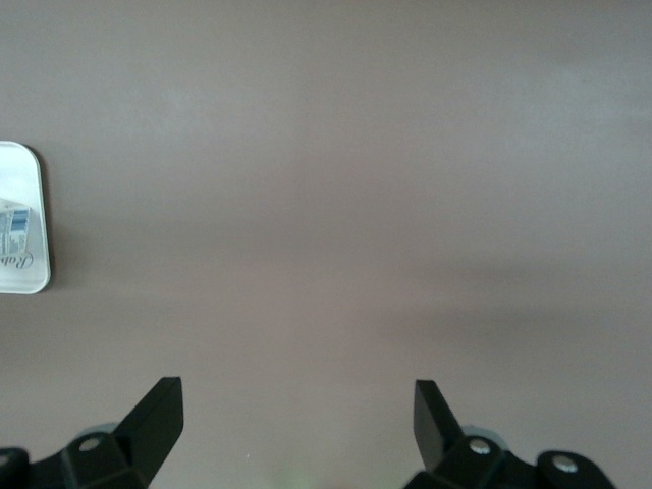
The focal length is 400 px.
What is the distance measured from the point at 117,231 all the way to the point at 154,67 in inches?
9.29

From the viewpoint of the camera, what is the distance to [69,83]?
1.755 ft

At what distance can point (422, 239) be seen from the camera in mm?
565

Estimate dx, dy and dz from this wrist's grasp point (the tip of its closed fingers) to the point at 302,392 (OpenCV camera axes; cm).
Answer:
(-3.0, 16.9, 44.9)

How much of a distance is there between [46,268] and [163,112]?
0.954 ft

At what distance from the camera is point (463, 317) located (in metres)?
0.584

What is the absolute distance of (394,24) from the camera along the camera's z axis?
51.3 cm

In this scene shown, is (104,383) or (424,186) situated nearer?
(424,186)

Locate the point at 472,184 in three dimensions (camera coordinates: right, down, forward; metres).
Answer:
(0.201, -0.086, 0.549)

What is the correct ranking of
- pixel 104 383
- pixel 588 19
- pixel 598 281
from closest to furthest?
pixel 588 19 < pixel 598 281 < pixel 104 383

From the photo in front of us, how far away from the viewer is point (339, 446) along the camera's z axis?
0.628 metres

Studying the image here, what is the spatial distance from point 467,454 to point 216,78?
21.47 inches

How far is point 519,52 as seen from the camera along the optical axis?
51.6 centimetres

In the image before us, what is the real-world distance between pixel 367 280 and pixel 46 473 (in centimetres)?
49.3

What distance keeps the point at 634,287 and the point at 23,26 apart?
924 mm

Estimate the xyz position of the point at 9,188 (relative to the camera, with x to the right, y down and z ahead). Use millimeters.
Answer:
(-455, -82, 557)

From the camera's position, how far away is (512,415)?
0.609m

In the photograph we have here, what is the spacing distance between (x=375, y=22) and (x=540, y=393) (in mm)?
590

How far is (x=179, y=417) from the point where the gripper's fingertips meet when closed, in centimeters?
4.8

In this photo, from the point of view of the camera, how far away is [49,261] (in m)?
0.577

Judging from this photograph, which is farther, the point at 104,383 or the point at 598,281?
the point at 104,383

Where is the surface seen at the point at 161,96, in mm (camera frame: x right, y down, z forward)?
(-229, -205, 536)

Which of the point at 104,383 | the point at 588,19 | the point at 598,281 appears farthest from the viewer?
the point at 104,383

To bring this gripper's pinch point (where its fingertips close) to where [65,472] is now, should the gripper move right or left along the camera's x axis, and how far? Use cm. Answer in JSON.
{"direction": "left", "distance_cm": 5.5}

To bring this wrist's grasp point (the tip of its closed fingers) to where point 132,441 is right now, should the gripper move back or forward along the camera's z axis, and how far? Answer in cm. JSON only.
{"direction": "back", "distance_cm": 5.1}

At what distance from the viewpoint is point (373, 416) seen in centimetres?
61.7

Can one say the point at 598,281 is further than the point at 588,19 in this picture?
Yes
